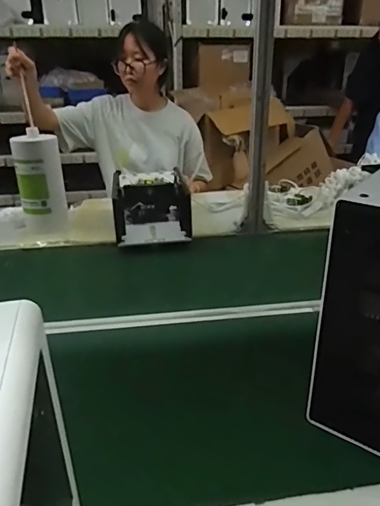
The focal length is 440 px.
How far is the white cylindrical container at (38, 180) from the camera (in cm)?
129.5
